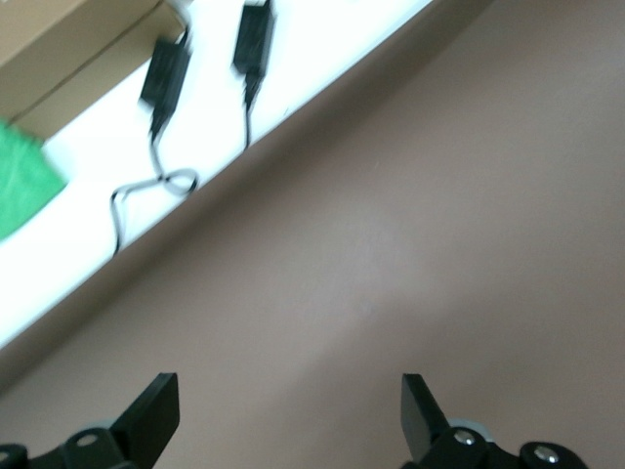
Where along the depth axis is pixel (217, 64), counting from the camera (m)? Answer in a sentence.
From the lens, pixel (217, 64) is about 0.543 m away.

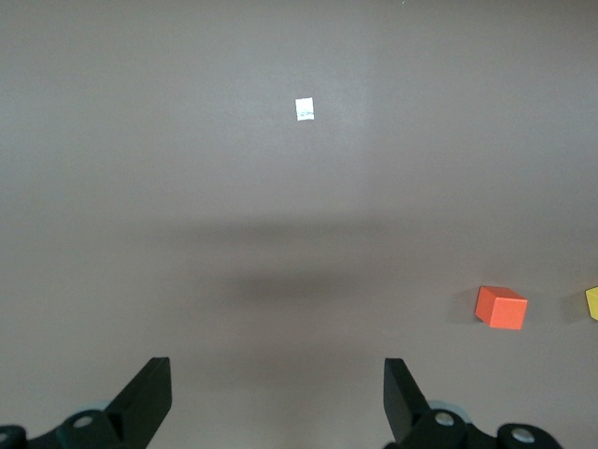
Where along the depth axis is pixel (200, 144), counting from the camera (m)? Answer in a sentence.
From the lens, pixel (200, 144) is about 0.524 m away.

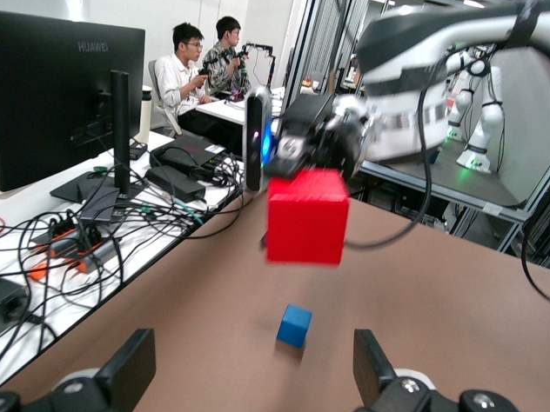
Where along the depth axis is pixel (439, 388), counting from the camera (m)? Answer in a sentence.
From the lens, pixel (439, 388) is about 0.618 m away.

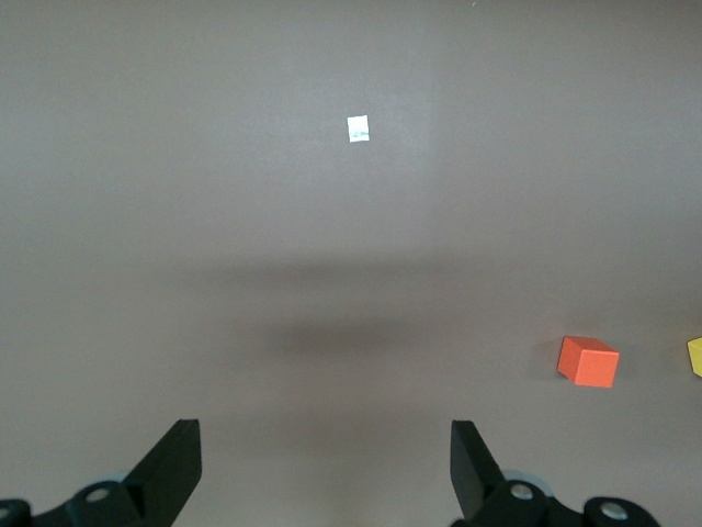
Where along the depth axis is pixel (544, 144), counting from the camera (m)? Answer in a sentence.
From the lens, pixel (544, 144) is about 0.529 m away.

